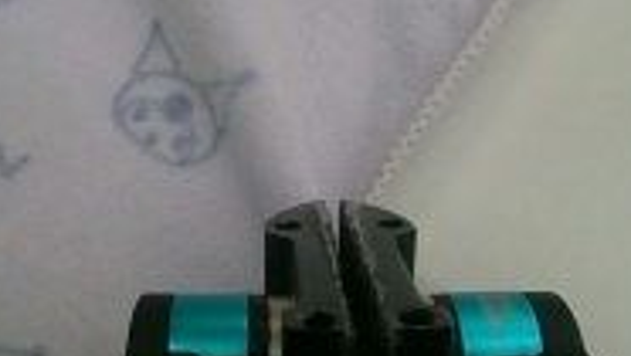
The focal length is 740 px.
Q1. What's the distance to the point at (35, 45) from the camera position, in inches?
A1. Roughly 5.4 in.

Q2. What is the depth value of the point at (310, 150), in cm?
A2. Close to 12.3 cm.

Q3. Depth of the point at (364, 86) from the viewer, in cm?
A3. I'd say 13.4 cm.

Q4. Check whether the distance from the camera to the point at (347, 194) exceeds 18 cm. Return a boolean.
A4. false

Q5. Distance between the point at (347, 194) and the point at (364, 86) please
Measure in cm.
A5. It comes to 2.4 cm.

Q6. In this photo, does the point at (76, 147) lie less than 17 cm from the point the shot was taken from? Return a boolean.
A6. true

